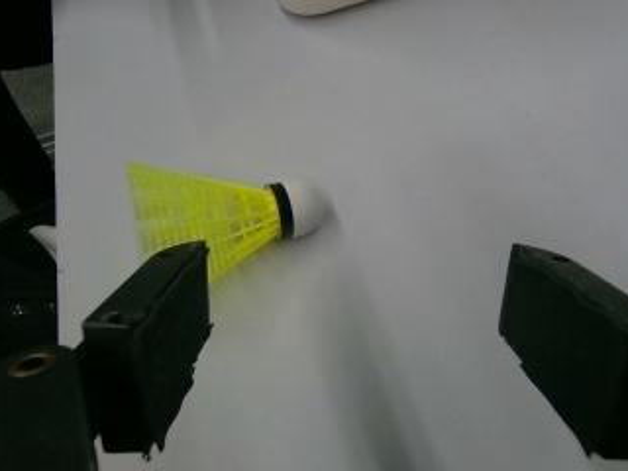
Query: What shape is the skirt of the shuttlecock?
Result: The skirt is cone-shaped, flaring out from the cork end.
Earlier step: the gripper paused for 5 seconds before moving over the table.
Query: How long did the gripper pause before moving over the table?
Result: 5 seconds
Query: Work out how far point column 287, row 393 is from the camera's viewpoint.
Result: approx. 17.3 cm
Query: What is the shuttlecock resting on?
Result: The shuttlecock is resting on a white tabletop.
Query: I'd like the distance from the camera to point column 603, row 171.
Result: approx. 20.2 cm
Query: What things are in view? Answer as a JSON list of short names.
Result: ["shuttlecock", "white table", "black gripper fingers", "partly visible pale object"]
